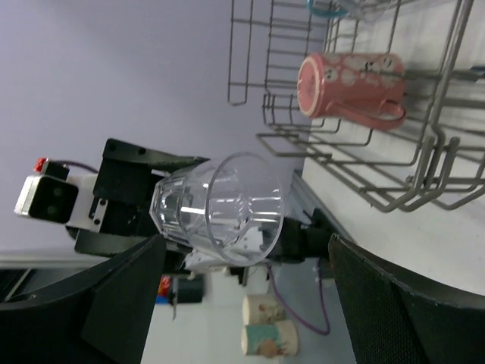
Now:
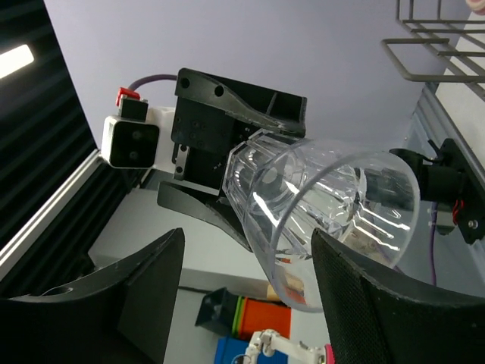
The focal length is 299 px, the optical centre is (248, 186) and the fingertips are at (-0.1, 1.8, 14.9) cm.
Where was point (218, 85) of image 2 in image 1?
[141, 147]
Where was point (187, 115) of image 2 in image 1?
[110, 174]
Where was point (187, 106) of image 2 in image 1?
[110, 166]
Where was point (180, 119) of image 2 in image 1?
[103, 177]
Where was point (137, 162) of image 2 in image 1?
[53, 217]
